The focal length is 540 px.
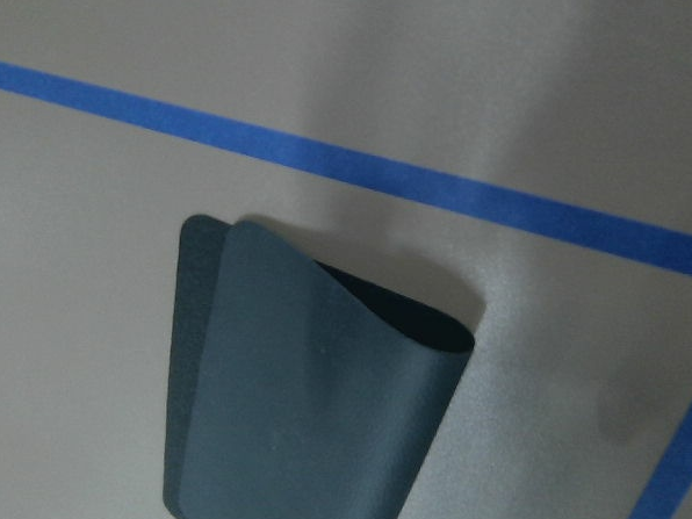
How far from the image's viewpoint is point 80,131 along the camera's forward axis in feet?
0.625

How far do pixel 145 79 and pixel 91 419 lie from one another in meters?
0.167

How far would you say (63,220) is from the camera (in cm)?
21.1

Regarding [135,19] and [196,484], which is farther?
[196,484]

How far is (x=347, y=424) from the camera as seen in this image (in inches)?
6.66

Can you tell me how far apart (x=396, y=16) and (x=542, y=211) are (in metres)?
0.062

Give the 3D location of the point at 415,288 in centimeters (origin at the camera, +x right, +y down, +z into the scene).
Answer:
(2.1, 0.9, 16.1)

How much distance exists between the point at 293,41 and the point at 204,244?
0.074 meters

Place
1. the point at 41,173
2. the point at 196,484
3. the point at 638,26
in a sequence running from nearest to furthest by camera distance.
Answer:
the point at 638,26 < the point at 41,173 < the point at 196,484

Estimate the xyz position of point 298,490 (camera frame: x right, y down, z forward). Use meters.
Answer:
(-0.017, 0.084, 0.194)

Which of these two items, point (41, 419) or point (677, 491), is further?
point (41, 419)

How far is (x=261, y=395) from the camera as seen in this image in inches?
7.50

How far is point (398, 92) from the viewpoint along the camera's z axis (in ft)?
0.469

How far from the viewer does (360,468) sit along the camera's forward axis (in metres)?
0.173

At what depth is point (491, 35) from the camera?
0.129 m

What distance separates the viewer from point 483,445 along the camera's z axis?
6.77 inches

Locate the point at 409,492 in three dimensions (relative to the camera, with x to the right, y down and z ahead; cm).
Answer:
(2.2, 8.0, 18.2)

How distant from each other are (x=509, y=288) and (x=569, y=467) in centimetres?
6.1

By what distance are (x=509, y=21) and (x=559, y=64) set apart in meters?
0.016

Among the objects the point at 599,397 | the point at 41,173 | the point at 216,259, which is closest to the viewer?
the point at 599,397

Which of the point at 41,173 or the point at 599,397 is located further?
the point at 41,173

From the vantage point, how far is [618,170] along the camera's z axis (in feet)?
0.423

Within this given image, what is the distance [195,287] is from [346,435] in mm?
75
